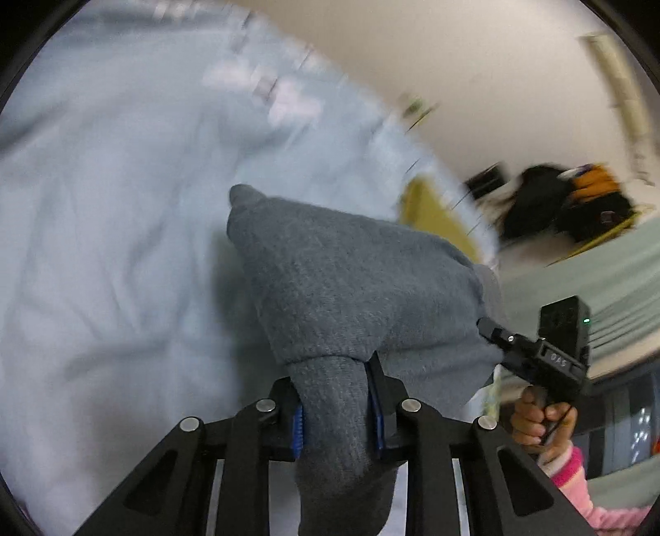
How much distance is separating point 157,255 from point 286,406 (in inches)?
5.29

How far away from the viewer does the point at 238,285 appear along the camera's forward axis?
18.1cm

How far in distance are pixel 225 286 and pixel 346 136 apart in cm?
28.8

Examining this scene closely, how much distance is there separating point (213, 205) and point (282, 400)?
0.182 m

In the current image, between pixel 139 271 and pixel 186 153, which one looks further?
pixel 186 153

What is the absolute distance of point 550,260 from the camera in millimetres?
1295

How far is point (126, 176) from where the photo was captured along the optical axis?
0.132 m

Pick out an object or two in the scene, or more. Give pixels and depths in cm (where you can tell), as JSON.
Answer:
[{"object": "pale blue bed sheet", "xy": [103, 247]}, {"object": "grey knit garment", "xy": [338, 288], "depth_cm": 11.1}]

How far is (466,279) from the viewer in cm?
20.6

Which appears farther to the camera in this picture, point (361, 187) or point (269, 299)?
point (361, 187)

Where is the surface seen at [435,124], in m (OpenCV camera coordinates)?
(0.691, -1.104, 1.344)

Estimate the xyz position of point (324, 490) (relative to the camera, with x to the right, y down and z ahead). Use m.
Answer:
(-0.003, 0.079, 0.077)

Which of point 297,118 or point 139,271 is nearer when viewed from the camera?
point 139,271

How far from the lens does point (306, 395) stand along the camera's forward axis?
3.51 inches

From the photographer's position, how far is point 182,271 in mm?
156

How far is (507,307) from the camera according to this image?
1.231 meters

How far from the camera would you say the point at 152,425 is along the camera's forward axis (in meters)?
0.103

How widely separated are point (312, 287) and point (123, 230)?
137 millimetres
